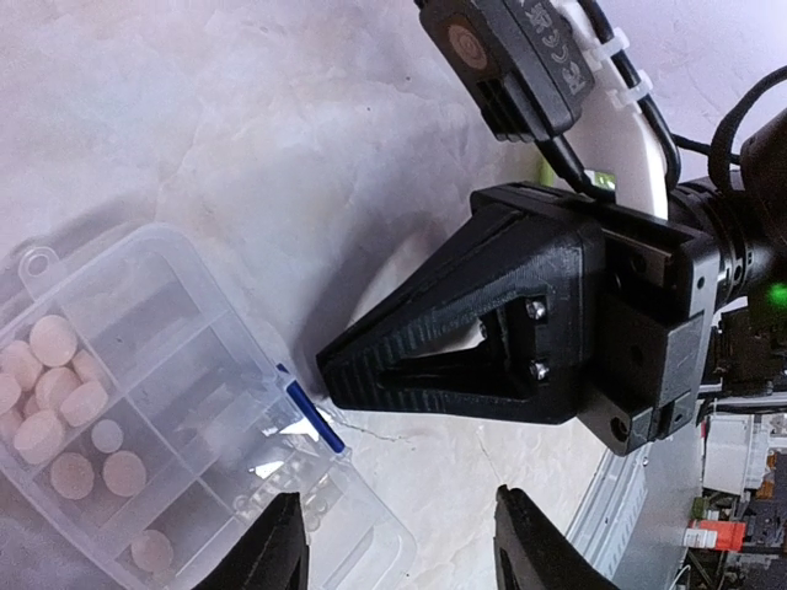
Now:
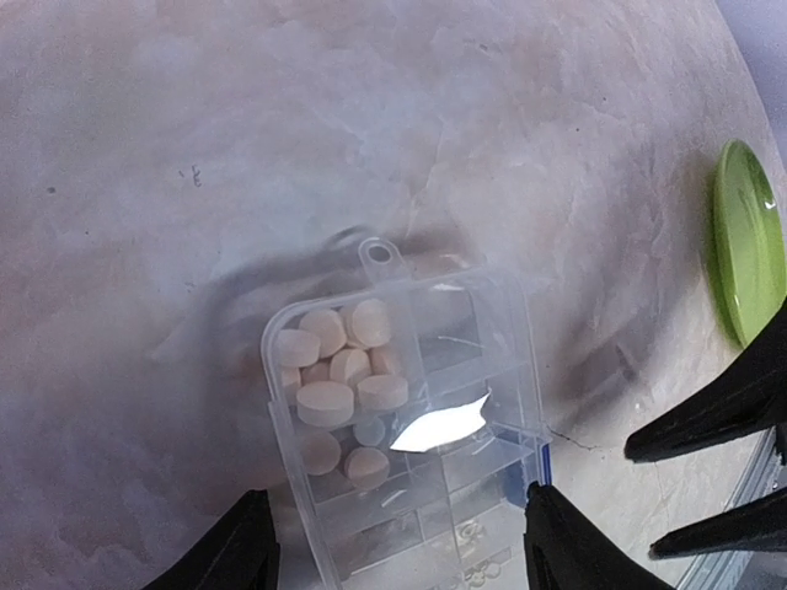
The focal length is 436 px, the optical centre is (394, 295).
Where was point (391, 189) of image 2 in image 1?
[140, 176]
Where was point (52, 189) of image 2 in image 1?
out of view
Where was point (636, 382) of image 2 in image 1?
hidden
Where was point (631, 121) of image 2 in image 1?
[440, 100]
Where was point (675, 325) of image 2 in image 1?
hidden
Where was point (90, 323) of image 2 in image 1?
out of view
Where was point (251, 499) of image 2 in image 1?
on the gripper
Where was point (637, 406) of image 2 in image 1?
hidden
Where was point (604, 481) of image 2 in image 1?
[419, 474]
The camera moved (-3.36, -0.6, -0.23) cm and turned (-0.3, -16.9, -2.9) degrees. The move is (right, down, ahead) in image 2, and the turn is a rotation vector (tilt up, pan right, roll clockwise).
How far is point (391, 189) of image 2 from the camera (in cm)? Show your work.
Same point in image 1: (140, 176)
Lens distortion: too large to triangulate
Depth by eye: about 11.7 cm
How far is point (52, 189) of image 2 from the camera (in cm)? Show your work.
Same point in image 1: out of view, so can't triangulate
Depth by eye: about 7.8 cm
